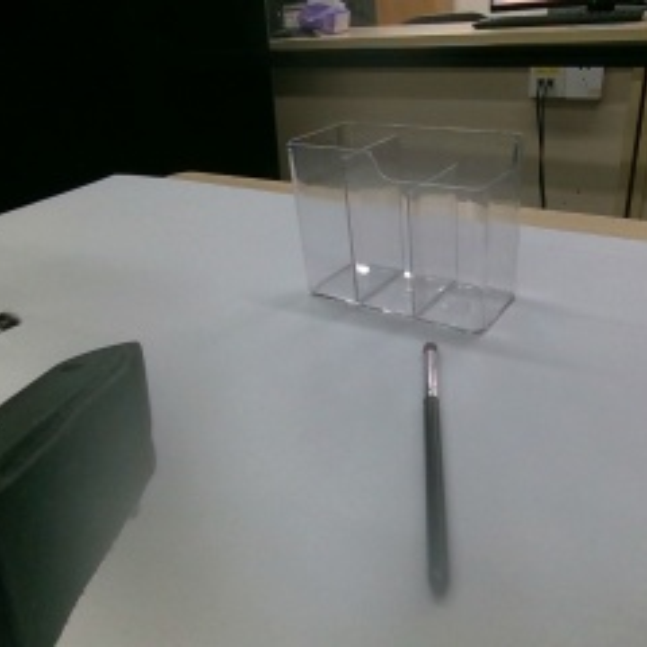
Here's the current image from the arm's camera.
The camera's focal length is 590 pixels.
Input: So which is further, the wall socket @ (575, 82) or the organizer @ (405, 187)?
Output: The wall socket.
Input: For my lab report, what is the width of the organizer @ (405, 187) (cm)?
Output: 13.1 centimeters.
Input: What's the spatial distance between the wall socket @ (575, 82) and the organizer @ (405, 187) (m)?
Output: 1.277 meters.
